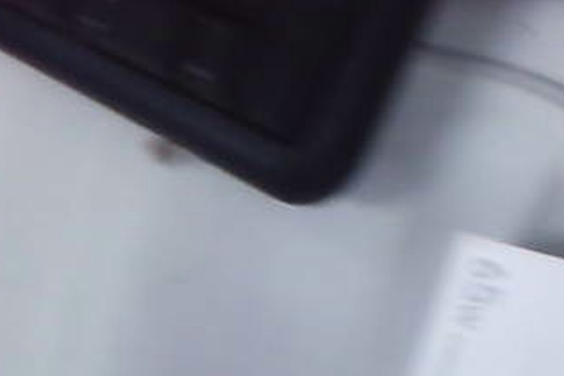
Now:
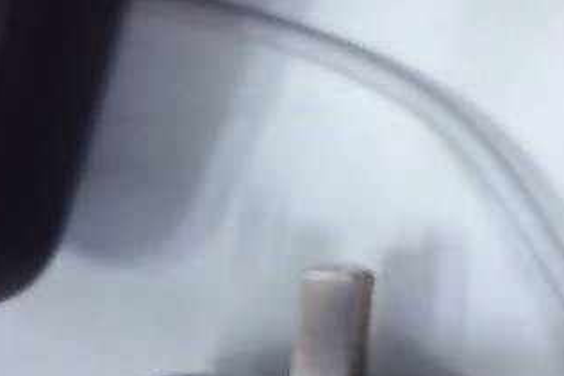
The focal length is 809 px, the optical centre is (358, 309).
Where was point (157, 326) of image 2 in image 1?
[400, 243]
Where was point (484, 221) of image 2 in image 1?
out of view
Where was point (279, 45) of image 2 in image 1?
[490, 78]
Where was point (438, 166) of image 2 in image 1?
out of view
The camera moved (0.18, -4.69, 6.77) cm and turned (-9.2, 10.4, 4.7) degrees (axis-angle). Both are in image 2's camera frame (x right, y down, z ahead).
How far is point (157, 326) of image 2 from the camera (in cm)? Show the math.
Same point in image 1: (400, 243)
Lens distortion: small
Without the rotation = (400, 243) rotated by (9.2, -10.4, -4.7) degrees = (240, 111)
Parallax in y = 111 − 326 = -215 px
Pixels from centre = 111 − 309 = -198 px
Depth = (focal length × move down − pixels from centre × move ahead) ÷ parallax = (809 × (-4.69) − (-198) × 6.77) ÷ (-215) = (-3794.21 − (-1340.46)) ÷ (-215) = -2453.75 ÷ (-215) = 11.4 cm
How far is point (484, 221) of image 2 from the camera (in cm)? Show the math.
Same point in image 1: out of view, so can't triangulate
Estimated depth ≈ 9.9 cm
